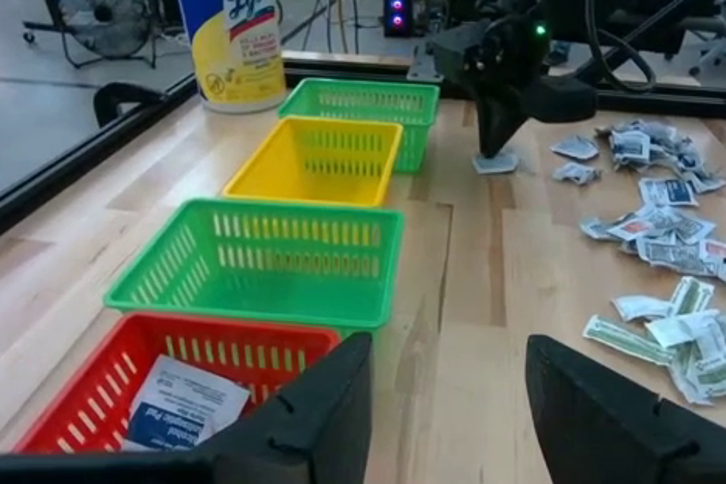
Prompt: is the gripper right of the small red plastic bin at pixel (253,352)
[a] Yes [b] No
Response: a

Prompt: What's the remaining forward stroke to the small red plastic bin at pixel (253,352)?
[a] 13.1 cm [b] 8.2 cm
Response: a

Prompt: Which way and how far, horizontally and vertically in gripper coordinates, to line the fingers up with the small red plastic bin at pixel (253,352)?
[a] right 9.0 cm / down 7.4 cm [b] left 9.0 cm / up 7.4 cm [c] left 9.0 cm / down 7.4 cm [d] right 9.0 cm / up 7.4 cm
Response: c

